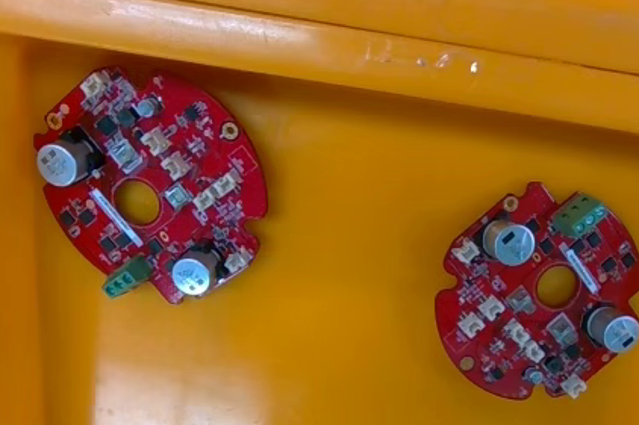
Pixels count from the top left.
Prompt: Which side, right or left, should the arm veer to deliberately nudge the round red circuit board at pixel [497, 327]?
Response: right

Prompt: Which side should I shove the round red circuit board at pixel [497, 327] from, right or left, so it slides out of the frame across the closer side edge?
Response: left

